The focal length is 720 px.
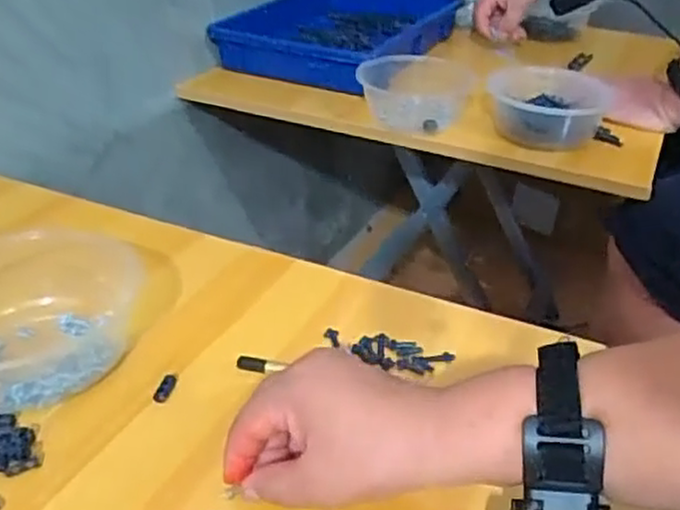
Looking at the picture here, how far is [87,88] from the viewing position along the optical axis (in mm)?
754

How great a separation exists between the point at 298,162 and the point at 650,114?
1.941ft

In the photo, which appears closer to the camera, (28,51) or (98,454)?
(98,454)

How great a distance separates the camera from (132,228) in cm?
63.0

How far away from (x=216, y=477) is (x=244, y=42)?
61.5cm

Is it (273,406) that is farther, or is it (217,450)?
(217,450)

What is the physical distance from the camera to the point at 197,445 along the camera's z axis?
431 millimetres

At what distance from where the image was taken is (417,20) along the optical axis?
3.552 feet

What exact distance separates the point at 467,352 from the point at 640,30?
2.683 ft

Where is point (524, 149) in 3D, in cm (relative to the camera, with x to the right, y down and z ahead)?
(20.4, -11.6, 77.1)

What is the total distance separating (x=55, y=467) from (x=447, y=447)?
220 mm

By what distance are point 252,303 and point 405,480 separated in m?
0.225

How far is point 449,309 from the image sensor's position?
53.2 centimetres

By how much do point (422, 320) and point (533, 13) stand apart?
26.79 inches

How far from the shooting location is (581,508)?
13.22 inches

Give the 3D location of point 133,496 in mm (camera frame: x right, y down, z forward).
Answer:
(-108, 127, 405)

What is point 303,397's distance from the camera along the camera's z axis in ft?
1.159

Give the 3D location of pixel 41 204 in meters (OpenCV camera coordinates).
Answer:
(-0.256, -0.046, 0.654)

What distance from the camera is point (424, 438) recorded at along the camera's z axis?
1.105 ft

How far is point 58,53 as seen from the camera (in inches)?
28.01

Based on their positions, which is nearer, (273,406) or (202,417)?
(273,406)

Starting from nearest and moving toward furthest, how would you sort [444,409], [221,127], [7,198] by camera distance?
[444,409] < [7,198] < [221,127]

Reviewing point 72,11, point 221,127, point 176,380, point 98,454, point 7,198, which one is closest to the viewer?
point 98,454
